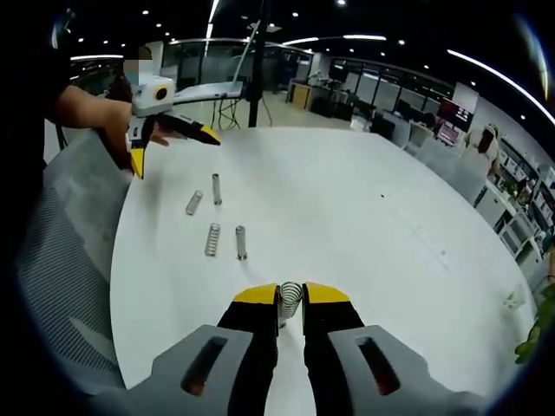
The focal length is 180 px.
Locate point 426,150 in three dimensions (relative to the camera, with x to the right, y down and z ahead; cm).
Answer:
(88.1, -33.8, 85.4)

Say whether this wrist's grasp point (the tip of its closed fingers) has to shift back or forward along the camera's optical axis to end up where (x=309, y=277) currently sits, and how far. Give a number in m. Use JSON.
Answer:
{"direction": "forward", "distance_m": 0.112}

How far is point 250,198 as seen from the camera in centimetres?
34.7

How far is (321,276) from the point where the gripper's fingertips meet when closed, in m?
0.131

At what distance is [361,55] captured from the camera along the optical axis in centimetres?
411.2

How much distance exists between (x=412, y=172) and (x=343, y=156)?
361 mm

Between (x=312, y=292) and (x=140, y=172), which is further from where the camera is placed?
(x=140, y=172)

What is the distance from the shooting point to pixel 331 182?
44.5 cm

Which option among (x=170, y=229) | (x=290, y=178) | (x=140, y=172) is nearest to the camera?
(x=140, y=172)

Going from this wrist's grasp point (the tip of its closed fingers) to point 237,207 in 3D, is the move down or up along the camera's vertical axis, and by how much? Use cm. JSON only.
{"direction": "up", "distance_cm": 5.7}

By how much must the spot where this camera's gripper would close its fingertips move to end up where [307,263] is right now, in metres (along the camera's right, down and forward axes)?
(0.029, 0.024, 0.130)

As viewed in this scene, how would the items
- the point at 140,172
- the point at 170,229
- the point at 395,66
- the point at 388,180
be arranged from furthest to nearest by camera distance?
the point at 395,66 → the point at 388,180 → the point at 170,229 → the point at 140,172

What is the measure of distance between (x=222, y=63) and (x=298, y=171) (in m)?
5.523

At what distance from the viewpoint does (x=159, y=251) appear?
8.72 inches

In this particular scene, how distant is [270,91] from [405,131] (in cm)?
403.0

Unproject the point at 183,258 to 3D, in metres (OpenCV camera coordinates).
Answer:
(-0.143, 0.076, 0.224)

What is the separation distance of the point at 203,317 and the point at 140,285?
0.102 meters

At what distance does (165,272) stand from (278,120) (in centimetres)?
374.0

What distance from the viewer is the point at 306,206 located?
0.355m

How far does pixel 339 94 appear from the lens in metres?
4.487

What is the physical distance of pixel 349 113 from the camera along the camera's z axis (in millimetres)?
4675

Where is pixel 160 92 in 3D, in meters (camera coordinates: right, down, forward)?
(-0.200, -0.182, 0.204)

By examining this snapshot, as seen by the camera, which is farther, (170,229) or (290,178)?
(290,178)

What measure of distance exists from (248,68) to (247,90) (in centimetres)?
494.2

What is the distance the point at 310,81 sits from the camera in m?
4.632

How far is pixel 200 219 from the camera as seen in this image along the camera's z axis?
11.27 inches

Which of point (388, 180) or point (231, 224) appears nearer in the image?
point (231, 224)
